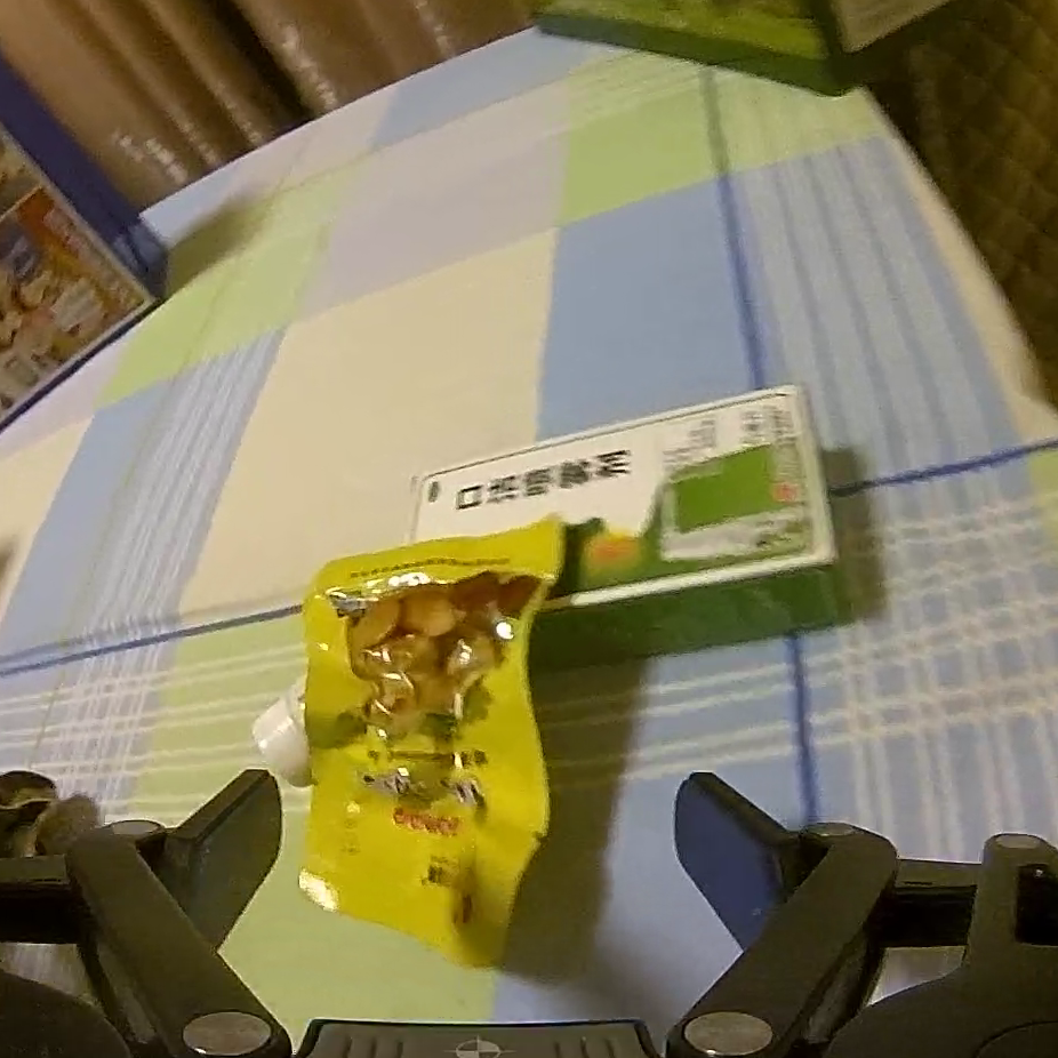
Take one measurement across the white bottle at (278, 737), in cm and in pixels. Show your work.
Actual size ≈ 2.4 cm
Endpoints: (275, 700), (283, 784)
Apparent size = √((283 − 275)² + (784 − 700)²) = 84 px
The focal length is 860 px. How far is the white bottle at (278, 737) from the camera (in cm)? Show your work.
Depth = focal length × actual size / apparent size = 860 × 2.4 / 84 = 24.6 cm
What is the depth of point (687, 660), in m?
0.21
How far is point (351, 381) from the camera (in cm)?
35.6
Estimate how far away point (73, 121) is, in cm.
144.1
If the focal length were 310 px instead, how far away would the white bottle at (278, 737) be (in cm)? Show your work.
Depth = focal length × actual size / apparent size = 310 × 2.4 / 84 = 8.9 cm
